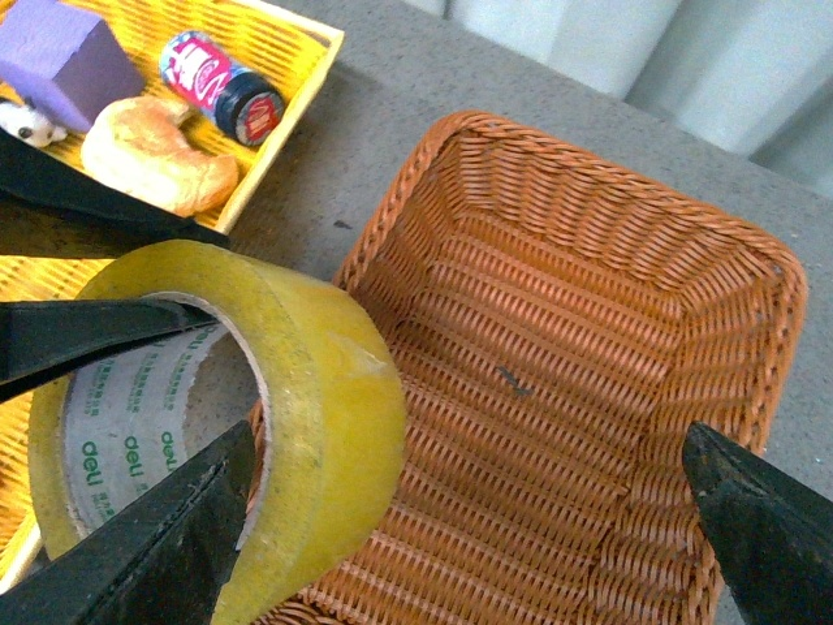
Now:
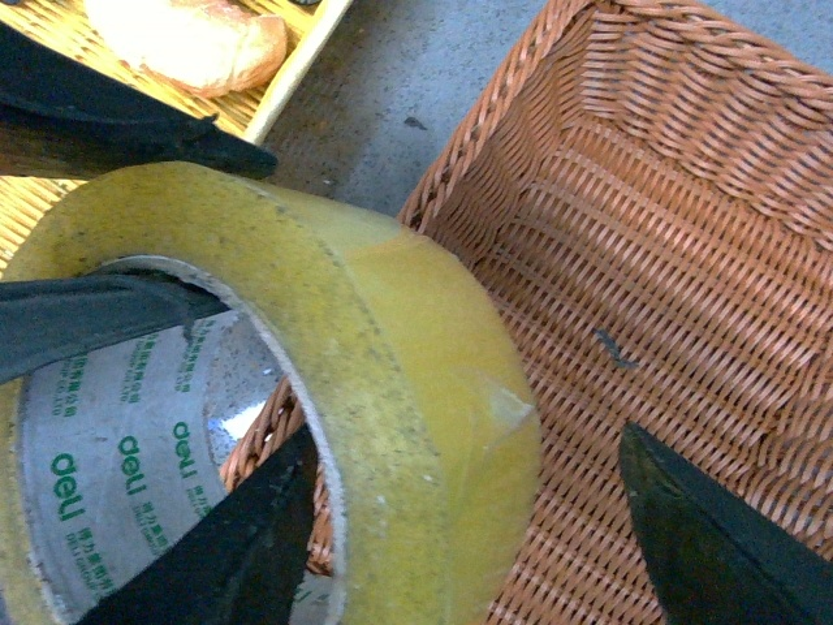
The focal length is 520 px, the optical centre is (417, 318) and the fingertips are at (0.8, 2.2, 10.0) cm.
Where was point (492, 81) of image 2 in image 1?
[390, 189]
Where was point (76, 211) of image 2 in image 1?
[111, 275]
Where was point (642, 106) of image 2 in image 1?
[510, 198]
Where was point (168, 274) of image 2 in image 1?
[170, 300]
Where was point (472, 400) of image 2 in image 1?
[341, 350]
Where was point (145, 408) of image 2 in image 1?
[142, 417]
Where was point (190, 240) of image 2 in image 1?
[182, 279]
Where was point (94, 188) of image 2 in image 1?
[122, 260]
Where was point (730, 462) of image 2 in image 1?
[618, 462]
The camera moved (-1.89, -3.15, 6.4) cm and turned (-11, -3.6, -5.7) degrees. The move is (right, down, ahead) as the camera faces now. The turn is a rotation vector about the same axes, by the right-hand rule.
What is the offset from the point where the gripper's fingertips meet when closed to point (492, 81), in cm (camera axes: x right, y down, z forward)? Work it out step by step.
Same point in image 1: (390, 189)
Lens distortion: small
Without the rotation = (390, 189) rotated by (11, 3.6, 5.7) degrees = (441, 76)
Parallax in x = 441 - 492 = -51 px
Pixels from centre = 441 - 417 = 24 px
Depth = (focal length * move right - pixels from centre * move ahead) / parallax = (520 * (-1.89) - 24 * 6.4) / (-51) = (-982.8 - 153.6) / (-51) = -1136.4 / (-51) = 22.3 cm
Right of the camera = (x - centre x) * depth / focal length = (492 - 417) * 22.3 / 520 = 3.2 cm
Down from the camera = (y - centre y) * depth / focal length = (81 - 318) * 22.3 / 520 = -10.2 cm
Offset = (right, down, depth) - fingertips = (3.2, -10.2, 22.3) - (0.8, 2.2, 10.0) = (2.4, -12.4, 12.3) cm
Between the fingers? no
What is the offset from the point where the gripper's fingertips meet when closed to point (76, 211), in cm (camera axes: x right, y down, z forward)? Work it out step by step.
Same point in image 1: (111, 275)
Lens distortion: small
Without the rotation = (111, 275) rotated by (11, 3.6, 5.7) degrees = (153, 146)
Parallax in x = 153 - 76 = 77 px
Pixels from centre = 153 - 417 = -264 px
Depth = (focal length * move right - pixels from centre * move ahead) / parallax = (520 * (-1.89) - (-264) * 6.4) / 77 = (-982.8 - (-1689.6)) / 77 = 706.8 / 77 = 9.2 cm
Right of the camera = (x - centre x) * depth / focal length = (76 - 417) * 9.2 / 520 = -6.0 cm
Down from the camera = (y - centre y) * depth / focal length = (211 - 318) * 9.2 / 520 = -1.9 cm
Offset = (right, down, depth) - fingertips = (-6.0, -1.9, 9.2) - (0.8, 2.2, 10.0) = (-6.8, -4.1, -0.8) cm
Between the fingers? no
